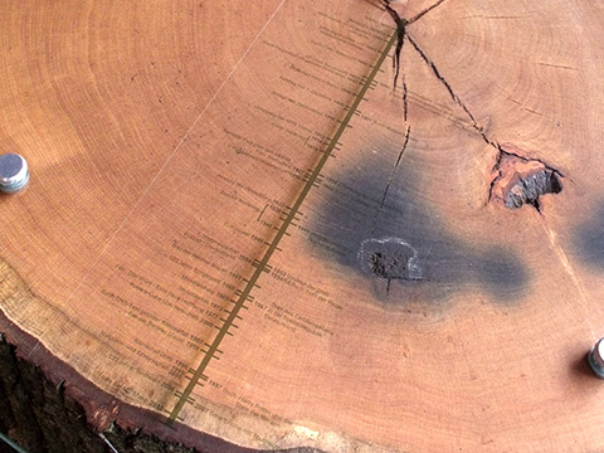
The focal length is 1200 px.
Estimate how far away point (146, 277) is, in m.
1.195
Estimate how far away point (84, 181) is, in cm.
124.1
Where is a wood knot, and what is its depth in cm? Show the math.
Pixel: (522, 180)
Endpoints: (492, 180), (561, 183)
Size in pixels = √((561 - 492)² + (183 - 180)²) = 69 px
Actual size ≈ 7.4 cm
Depth = focal length × actual size / size in pixels = 1200 × 7.4 / 69 = 128.7 cm
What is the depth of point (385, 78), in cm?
134.7
